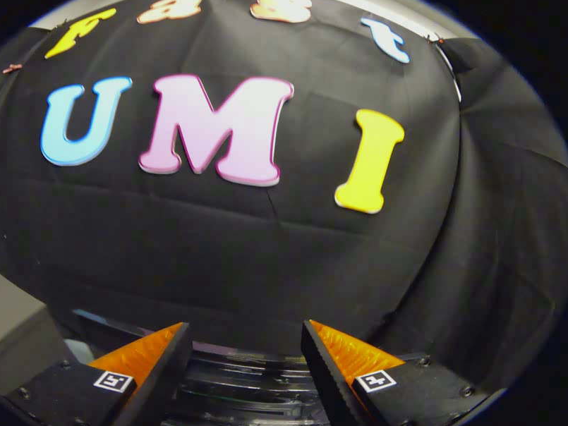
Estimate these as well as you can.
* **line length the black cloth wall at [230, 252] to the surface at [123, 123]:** 0.52 meters.
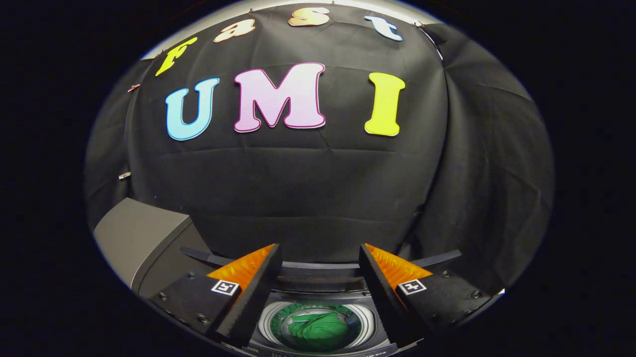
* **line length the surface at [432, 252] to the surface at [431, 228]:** 0.18 meters.
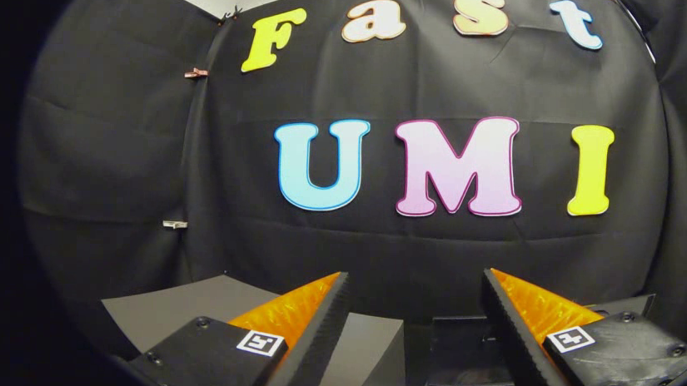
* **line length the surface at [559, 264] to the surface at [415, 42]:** 0.93 meters.
